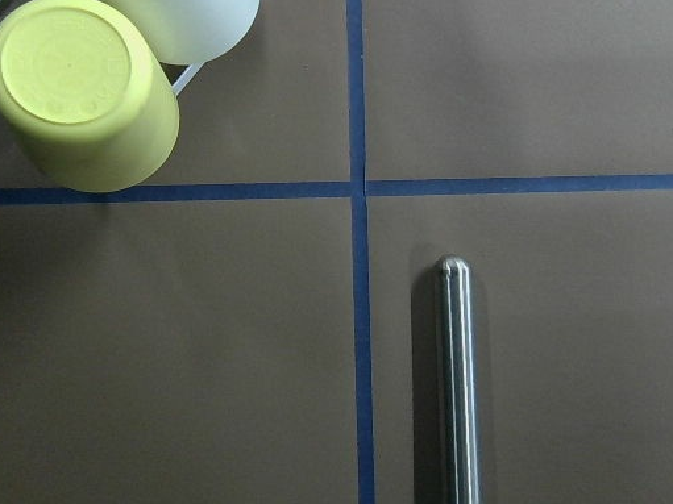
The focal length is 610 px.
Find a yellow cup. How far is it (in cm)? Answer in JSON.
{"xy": [78, 83], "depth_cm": 22.4}
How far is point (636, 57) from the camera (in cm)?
39.7
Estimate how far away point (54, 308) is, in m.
0.368
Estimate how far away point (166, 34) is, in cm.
27.0
